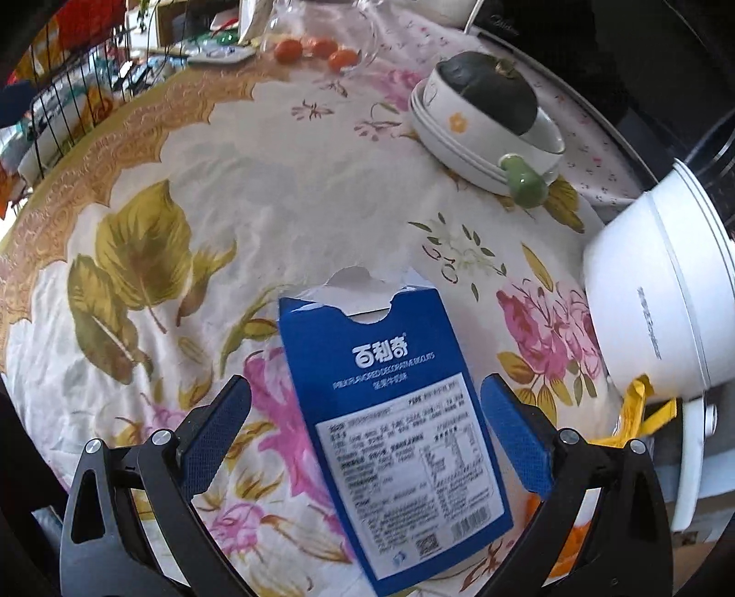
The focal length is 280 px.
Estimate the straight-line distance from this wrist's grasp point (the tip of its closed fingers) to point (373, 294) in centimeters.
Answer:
4.3

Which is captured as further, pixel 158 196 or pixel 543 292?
pixel 543 292

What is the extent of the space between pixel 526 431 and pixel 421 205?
0.18 metres

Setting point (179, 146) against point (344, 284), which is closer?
point (344, 284)

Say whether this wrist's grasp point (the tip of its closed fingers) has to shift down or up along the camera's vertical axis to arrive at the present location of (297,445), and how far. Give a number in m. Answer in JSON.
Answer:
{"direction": "down", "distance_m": 0.039}

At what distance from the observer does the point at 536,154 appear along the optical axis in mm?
179

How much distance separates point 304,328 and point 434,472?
93 mm

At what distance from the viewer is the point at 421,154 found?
23.8 centimetres

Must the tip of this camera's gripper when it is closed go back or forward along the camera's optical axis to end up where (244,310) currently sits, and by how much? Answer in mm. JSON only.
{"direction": "forward", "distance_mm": 21}

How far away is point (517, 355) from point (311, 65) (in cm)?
40.7

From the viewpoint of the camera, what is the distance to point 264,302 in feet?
0.51

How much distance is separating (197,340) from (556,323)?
269mm

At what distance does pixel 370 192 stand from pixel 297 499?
20.9cm

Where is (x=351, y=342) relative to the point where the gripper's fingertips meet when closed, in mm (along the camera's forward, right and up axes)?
(1, -9, 17)

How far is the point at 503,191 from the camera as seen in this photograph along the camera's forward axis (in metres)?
0.22

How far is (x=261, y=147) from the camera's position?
19.9 cm

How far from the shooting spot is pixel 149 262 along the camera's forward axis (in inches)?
5.59

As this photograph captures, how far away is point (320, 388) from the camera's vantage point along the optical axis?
0.390ft

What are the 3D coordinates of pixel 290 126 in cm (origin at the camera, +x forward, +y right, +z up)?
(21.6, -7.0, 15.8)

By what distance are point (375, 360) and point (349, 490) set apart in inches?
2.46

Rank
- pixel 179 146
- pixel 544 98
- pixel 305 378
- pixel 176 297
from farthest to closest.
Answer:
pixel 544 98, pixel 179 146, pixel 176 297, pixel 305 378

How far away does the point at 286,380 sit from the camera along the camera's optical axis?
143mm

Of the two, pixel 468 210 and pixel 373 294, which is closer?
pixel 373 294

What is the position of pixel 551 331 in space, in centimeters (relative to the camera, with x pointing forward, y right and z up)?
(20.2, 15.6, -2.7)

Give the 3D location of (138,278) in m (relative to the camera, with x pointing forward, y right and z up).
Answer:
(0.136, -0.146, 0.014)

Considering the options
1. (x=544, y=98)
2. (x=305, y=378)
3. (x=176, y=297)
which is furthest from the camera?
(x=544, y=98)

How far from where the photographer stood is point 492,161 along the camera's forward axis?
0.20 metres
